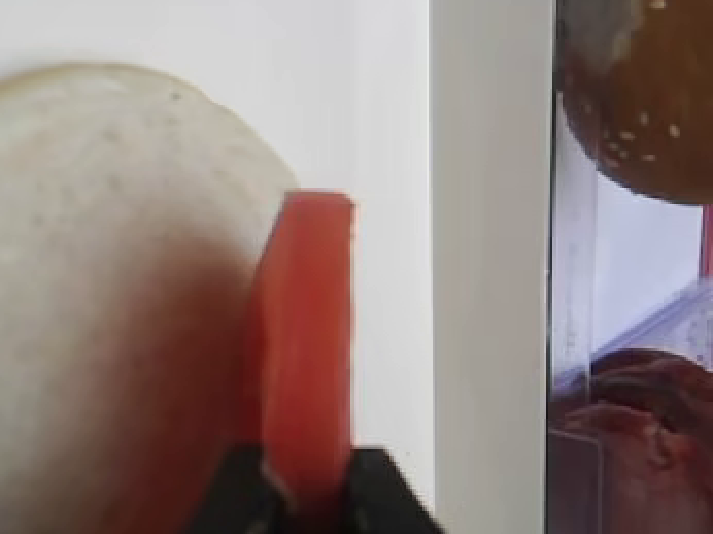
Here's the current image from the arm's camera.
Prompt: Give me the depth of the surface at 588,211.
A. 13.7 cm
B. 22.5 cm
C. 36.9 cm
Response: B

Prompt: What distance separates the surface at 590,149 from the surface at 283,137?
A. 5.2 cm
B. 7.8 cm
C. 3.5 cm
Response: B

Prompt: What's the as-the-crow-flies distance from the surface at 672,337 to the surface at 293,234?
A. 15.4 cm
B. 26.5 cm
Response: B

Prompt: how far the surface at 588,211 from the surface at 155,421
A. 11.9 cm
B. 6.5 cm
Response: A

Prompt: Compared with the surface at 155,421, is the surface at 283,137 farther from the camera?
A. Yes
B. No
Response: A

